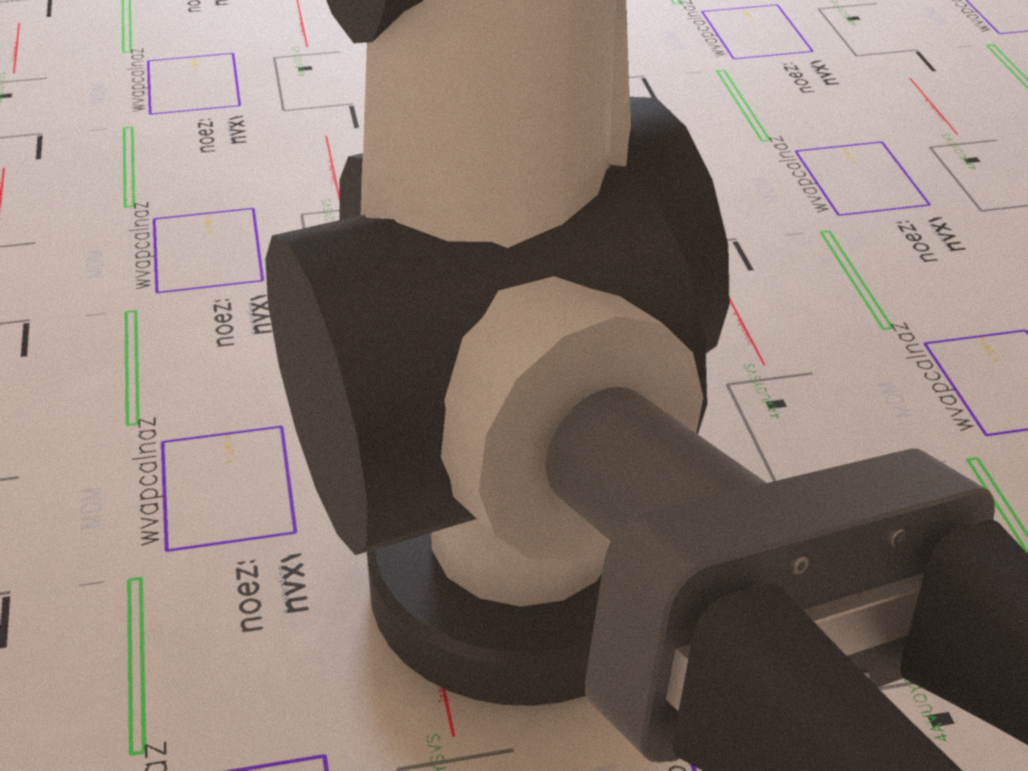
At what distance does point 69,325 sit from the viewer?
0.853m

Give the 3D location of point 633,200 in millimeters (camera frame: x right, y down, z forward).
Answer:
(39, -61, 487)

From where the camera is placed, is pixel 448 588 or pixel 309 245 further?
pixel 448 588

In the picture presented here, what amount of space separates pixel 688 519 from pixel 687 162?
220 millimetres

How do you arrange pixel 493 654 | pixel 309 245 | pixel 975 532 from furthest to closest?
1. pixel 493 654
2. pixel 309 245
3. pixel 975 532

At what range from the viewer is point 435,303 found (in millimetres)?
454

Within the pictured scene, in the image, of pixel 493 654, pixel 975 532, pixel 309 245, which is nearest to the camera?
pixel 975 532

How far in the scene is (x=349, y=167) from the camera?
56.0 cm

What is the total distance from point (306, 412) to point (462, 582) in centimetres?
16.6

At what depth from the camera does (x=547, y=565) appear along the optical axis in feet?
2.075

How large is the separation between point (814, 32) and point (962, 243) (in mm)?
287

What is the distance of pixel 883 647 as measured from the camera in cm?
40.0

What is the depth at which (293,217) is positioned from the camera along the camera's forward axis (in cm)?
94.0

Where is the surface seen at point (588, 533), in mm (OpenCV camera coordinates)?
(24, 47, 474)

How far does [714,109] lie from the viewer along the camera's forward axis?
3.437 ft

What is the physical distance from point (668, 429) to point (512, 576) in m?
0.224

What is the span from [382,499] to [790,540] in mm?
145

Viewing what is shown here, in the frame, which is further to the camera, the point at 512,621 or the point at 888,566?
the point at 512,621

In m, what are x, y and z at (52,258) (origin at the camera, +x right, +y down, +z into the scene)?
(-0.281, -0.078, 0.904)

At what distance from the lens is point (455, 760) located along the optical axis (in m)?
0.626

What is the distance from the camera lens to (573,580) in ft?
2.117

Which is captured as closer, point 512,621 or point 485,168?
point 485,168

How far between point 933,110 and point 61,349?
2.020 feet
